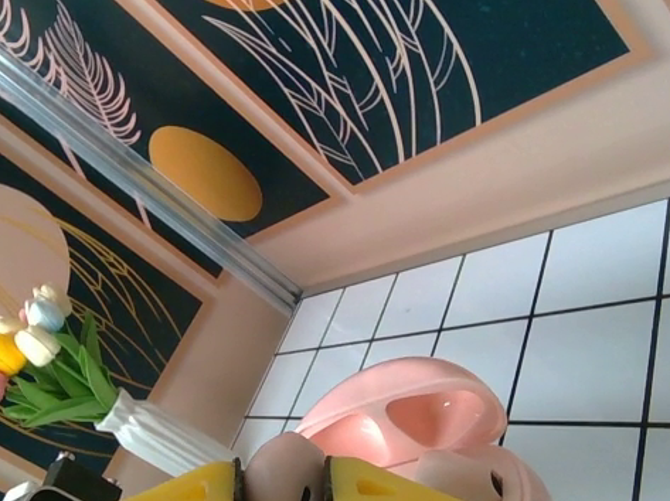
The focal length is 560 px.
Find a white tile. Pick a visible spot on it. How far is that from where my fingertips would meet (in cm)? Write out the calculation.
Where the fingertips would meet: at (283, 492), depth ≈ 9.3 cm
White tile: at (604, 259), depth ≈ 45.4 cm
Ahead = object depth - fingertip depth = 45.4 - 9.3 = 36.1 cm
Right of the fingertips ≈ 27.0 cm
Down from the fingertips ≈ -5.6 cm
Total distance = √(ahead² + right² + down²) = √(36.1² + 27.0² + (-5.6)²) = 45.4 cm
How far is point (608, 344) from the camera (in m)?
0.405
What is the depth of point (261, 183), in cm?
73.2
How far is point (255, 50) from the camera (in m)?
0.554
